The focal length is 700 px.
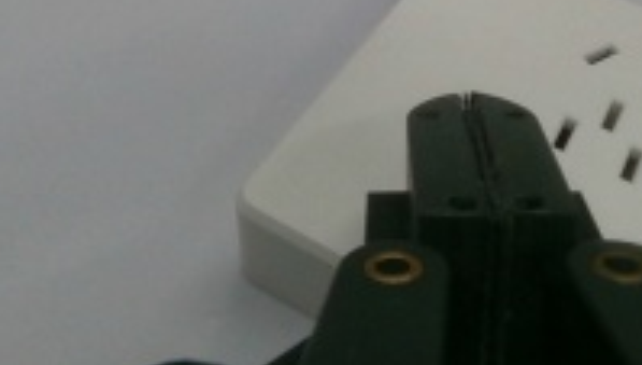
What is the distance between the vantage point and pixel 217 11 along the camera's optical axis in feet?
0.572

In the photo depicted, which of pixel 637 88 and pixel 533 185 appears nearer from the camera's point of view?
pixel 533 185

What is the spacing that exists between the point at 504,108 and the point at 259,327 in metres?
0.060

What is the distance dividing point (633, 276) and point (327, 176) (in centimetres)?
5.9

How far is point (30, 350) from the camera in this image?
0.419 feet

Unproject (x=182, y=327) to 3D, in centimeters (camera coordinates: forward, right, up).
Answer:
(12.9, -2.4, -2.5)

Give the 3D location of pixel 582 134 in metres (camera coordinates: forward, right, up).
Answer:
(0.123, 0.047, 0.009)

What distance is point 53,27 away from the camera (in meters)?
0.170

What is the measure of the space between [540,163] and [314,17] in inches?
4.00

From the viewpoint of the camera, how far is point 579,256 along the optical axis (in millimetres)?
71

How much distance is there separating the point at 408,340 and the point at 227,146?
0.096m

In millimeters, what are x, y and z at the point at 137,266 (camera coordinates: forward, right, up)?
(136, -34, -15)

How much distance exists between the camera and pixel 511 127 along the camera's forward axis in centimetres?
9.2

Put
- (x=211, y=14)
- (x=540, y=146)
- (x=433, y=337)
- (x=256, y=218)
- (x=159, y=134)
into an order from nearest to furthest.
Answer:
(x=433, y=337) → (x=540, y=146) → (x=256, y=218) → (x=159, y=134) → (x=211, y=14)

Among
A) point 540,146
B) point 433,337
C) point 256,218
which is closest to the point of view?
point 433,337

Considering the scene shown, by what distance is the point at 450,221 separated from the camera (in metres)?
0.077

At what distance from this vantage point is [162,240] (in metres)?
0.139

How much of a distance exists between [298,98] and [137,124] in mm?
35

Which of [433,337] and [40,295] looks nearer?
[433,337]

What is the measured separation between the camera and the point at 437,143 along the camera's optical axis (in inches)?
3.58

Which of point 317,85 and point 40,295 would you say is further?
point 317,85

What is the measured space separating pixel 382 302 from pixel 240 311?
0.224 feet

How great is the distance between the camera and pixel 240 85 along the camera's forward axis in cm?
16.1
